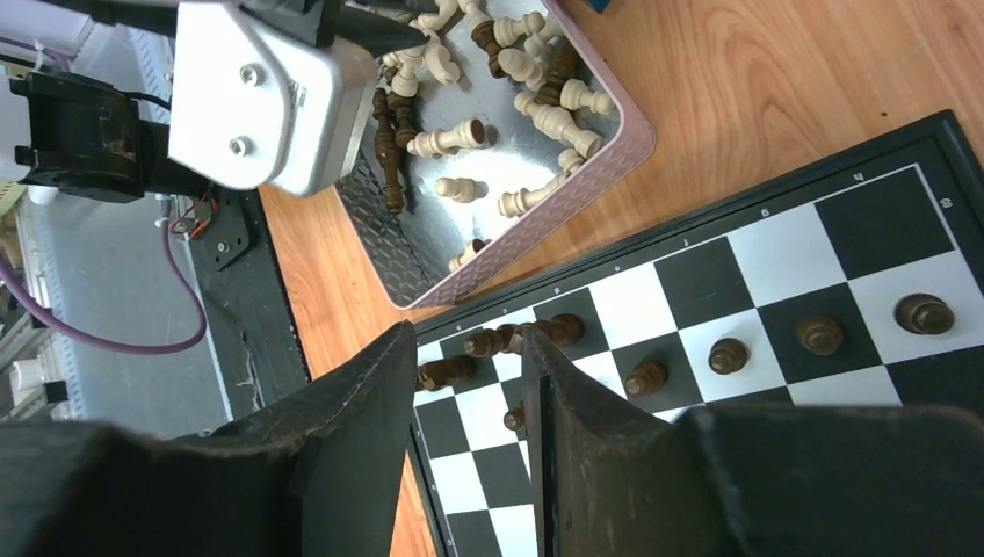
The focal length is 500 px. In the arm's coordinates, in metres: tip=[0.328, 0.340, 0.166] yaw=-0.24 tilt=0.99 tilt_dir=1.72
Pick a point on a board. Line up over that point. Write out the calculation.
Board: at (852, 234)
Where the gripper would land: (599, 310)
Offset right in the picture ≈ 0.107 m
Offset up in the picture ≈ 0.033 m
Picture right, in the arm's axes = (cos(yaw), sin(yaw)) = (cos(-0.24), sin(-0.24)) = (0.971, -0.238)
Picture up, in the arm's axes = (-sin(yaw), cos(yaw)) = (0.238, 0.971)
Move = offset right * picture right + offset up * picture up = 0.107 * (0.971, -0.238) + 0.033 * (0.238, 0.971) = (0.112, 0.007) m
New position = tip + move = (0.328, 0.340) + (0.112, 0.007) = (0.440, 0.347) m
Distance to move = sqrt(0.112^2 + 0.007^2) = 0.112 m
Lined up before moving (within 0.02 m)? 0.112 >= 0.02, so no
